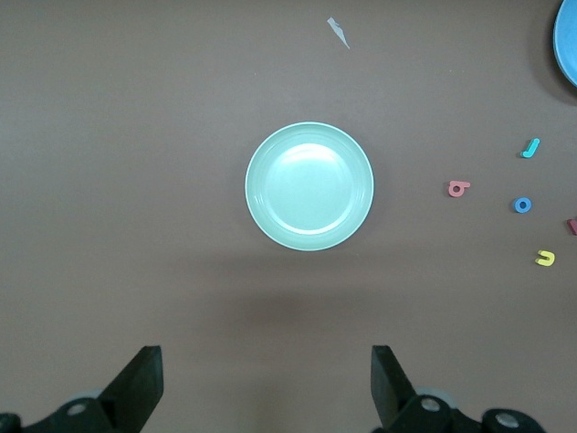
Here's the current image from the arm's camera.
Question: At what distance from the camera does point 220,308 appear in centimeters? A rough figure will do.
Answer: 60 cm

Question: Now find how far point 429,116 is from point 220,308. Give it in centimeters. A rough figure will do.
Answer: 46 cm

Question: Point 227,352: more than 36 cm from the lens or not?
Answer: yes

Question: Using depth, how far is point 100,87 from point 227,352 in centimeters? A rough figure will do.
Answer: 48 cm

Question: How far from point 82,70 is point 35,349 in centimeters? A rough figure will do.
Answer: 48 cm

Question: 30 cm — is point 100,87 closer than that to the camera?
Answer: no

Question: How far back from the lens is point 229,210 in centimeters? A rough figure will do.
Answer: 58 cm

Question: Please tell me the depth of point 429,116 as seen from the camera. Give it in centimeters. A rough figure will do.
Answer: 55 cm

